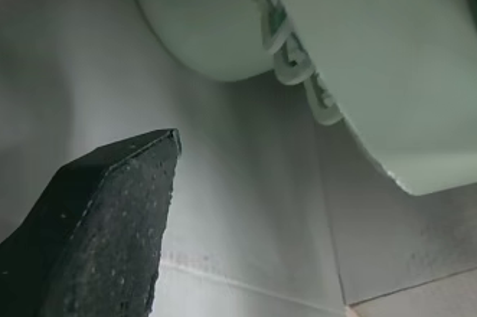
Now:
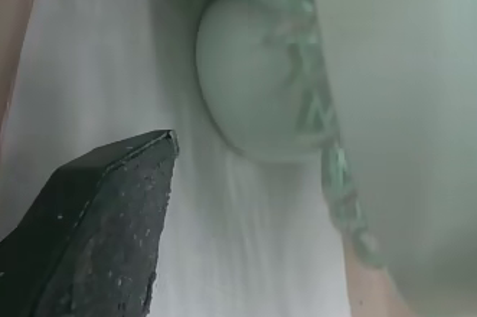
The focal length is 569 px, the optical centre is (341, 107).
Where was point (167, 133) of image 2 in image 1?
on the gripper
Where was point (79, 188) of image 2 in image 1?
on the gripper
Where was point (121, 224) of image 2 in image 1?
on the gripper
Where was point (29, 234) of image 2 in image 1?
on the gripper
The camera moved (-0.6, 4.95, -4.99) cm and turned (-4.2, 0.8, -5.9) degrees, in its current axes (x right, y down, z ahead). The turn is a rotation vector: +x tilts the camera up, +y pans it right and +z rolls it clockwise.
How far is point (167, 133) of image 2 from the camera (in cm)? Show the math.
Match in image 1: it moves with the camera, so can't triangulate
Depth ≈ 10.3 cm
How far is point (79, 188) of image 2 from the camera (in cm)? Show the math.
Match in image 1: it moves with the camera, so can't triangulate
Depth ≈ 7.3 cm
